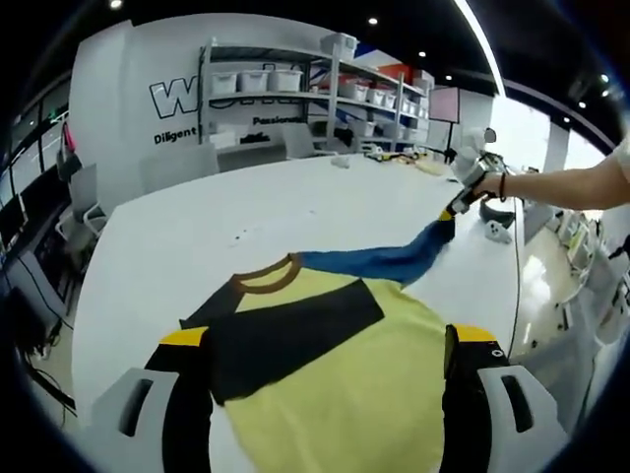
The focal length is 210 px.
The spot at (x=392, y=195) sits 0.75 meters from the camera.
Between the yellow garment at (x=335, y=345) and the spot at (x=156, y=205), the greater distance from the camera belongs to the spot at (x=156, y=205).
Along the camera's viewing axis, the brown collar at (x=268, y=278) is 0.36 meters out.
